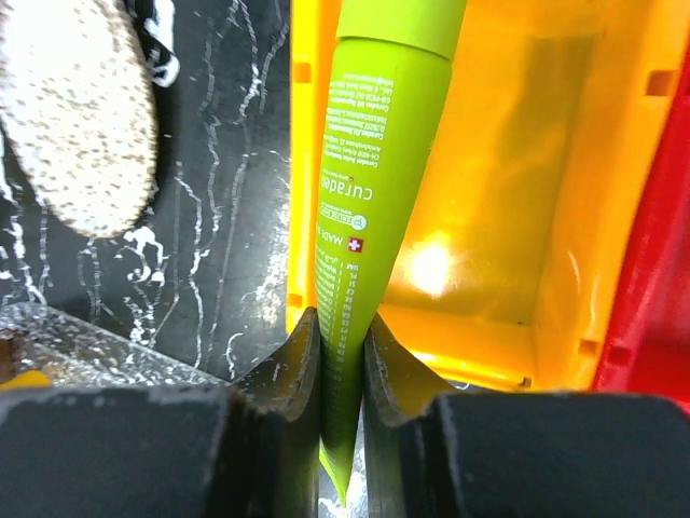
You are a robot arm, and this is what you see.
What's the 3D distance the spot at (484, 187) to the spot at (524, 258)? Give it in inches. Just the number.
1.7

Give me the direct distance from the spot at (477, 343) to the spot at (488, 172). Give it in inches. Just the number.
3.5

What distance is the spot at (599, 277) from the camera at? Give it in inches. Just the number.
5.7

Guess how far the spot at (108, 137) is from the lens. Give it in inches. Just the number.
10.4

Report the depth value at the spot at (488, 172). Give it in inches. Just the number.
8.4

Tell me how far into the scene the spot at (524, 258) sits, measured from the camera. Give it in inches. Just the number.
8.7

